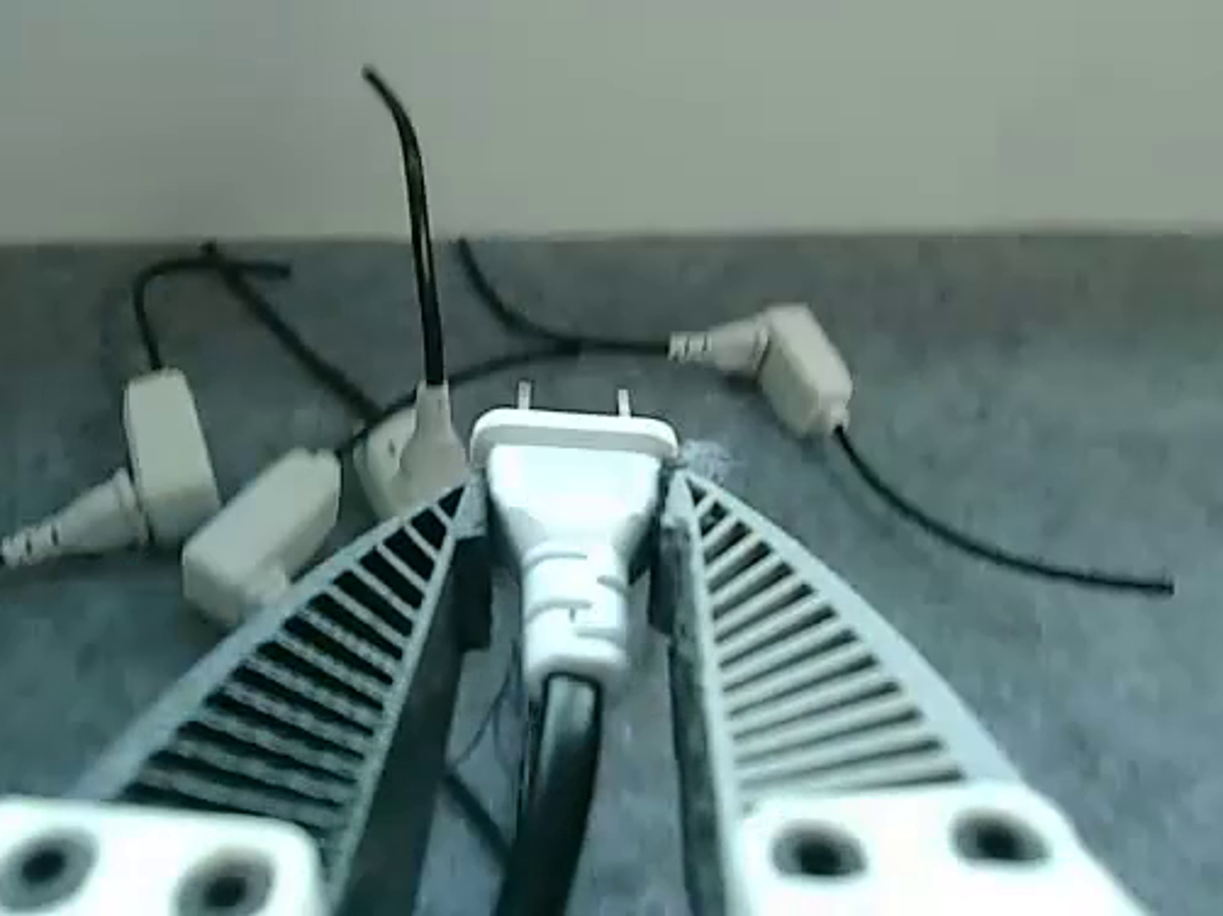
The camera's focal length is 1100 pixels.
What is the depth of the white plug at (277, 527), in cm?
30.2
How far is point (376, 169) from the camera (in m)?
0.480
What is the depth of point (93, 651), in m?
0.303
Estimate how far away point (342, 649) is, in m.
0.102
